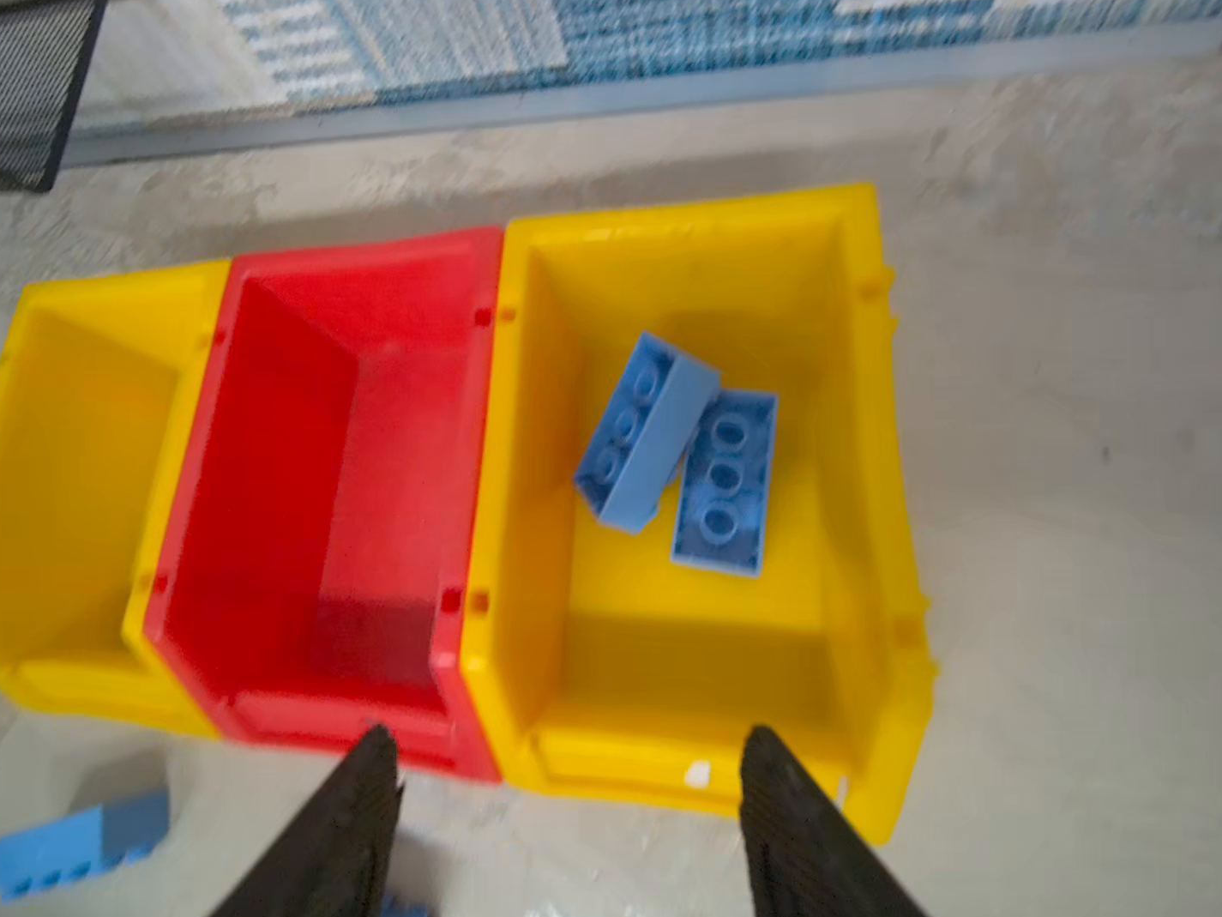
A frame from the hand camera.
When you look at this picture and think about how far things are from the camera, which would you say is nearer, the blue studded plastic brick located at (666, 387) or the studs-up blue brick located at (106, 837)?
The blue studded plastic brick is nearer the lens.
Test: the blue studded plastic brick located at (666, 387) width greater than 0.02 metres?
Yes.
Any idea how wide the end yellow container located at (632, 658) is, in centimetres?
Around 12 centimetres, I'd say.
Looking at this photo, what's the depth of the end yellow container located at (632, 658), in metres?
The depth is 0.23 metres.
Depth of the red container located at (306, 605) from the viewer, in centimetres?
About 26 centimetres.
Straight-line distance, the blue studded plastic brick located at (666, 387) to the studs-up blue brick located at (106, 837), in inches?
11 inches
